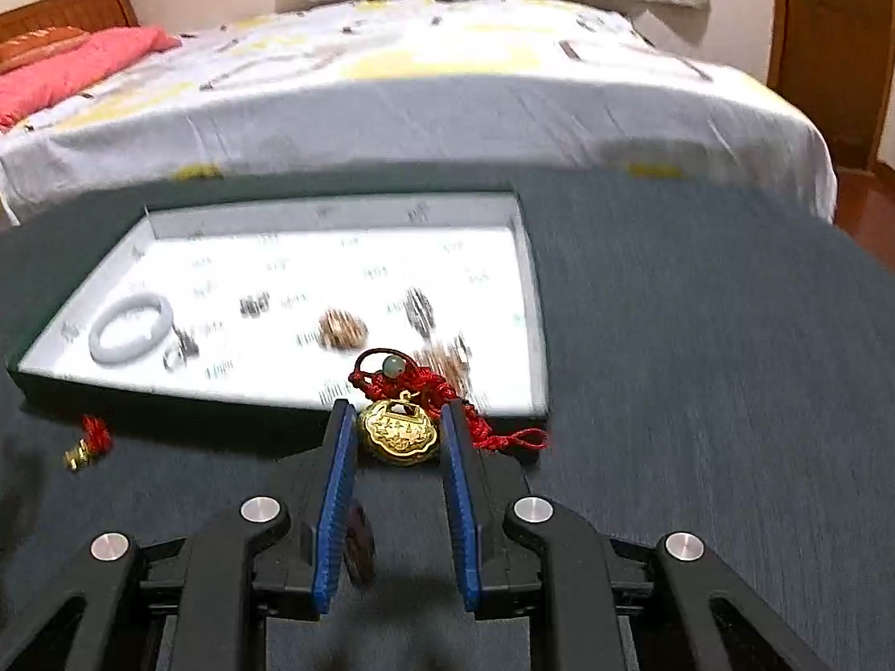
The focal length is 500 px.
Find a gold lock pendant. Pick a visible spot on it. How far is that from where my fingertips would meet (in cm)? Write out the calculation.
Where the fingertips would meet: at (402, 429), depth ≈ 12.9 cm
Gold lock pendant: at (400, 436), depth ≈ 12.3 cm
Ahead = object depth − fingertip depth = 12.3 − 12.9 = -0.6 cm
Right of the fingertips ≈ -0.1 cm
Down from the fingertips ≈ 0.0 cm
Distance = √(ahead² + right² + down²) = √((-0.6)² + (-0.1)² + 0.0²) = 0.6 cm
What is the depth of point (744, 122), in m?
0.448
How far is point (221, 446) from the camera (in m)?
0.236
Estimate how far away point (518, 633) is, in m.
0.151
